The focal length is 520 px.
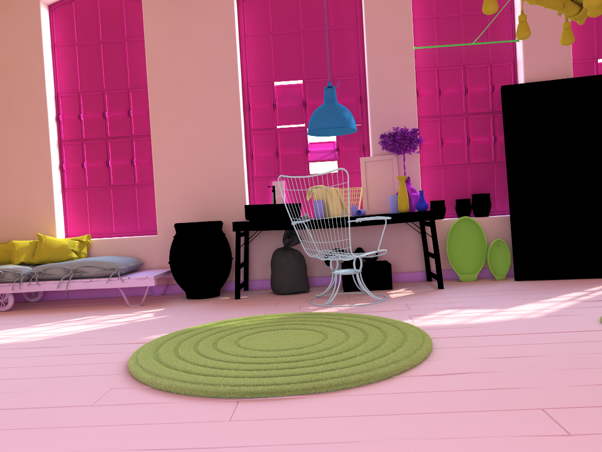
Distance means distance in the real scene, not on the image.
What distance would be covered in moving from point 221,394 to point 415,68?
494cm

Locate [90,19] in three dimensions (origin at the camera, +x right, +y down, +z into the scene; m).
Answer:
(-2.58, -2.60, 6.39)

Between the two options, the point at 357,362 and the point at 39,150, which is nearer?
the point at 357,362

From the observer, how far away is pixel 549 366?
8.83 ft

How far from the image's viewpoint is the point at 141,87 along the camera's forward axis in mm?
6387

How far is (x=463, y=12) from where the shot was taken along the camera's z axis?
618cm

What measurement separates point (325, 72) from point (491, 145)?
85.3 inches

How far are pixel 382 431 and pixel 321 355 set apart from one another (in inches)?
37.8

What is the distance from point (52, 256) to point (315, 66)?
3.76 metres

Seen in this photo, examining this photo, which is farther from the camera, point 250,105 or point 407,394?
point 250,105

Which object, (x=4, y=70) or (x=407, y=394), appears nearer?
(x=407, y=394)

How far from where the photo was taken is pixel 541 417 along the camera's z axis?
206 centimetres

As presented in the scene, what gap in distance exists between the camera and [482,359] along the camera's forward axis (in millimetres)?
2871

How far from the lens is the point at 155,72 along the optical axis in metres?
6.16

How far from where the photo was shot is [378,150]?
607 cm

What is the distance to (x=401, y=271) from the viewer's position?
6104 millimetres

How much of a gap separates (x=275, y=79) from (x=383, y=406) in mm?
4865

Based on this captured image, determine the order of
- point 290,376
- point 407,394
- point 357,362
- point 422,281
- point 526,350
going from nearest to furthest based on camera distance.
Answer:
point 407,394 → point 290,376 → point 357,362 → point 526,350 → point 422,281

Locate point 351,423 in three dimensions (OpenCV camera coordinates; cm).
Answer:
(20, 77, 210)

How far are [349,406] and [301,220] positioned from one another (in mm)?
2984

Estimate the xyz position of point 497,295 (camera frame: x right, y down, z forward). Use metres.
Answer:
(1.82, 0.59, 4.83)

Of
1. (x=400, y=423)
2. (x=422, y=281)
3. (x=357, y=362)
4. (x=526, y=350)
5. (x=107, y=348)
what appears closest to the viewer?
(x=400, y=423)

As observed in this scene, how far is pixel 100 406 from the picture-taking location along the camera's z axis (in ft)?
8.09
